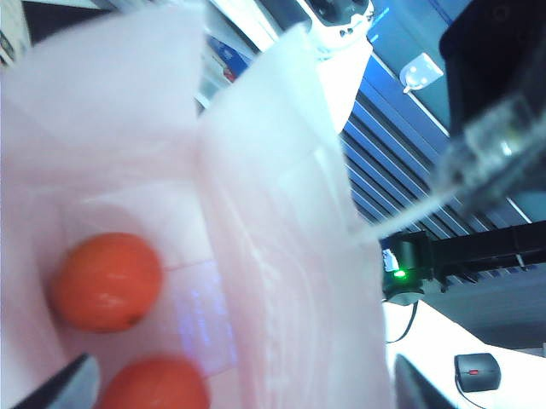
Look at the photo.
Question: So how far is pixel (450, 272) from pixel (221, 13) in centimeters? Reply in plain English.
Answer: Straight line: 40.4 cm.

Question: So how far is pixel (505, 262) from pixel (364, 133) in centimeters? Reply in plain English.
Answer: Straight line: 52.2 cm.

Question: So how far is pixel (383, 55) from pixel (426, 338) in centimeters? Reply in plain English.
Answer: Straight line: 53.1 cm.

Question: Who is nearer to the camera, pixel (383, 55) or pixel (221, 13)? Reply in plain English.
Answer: Pixel (221, 13) is nearer.

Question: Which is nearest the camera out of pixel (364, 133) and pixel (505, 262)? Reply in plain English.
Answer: Closer: pixel (505, 262)

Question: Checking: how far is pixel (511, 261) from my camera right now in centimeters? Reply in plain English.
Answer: Roughly 40.8 cm.

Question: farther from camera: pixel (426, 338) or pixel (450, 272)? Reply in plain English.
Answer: Pixel (426, 338) is further.

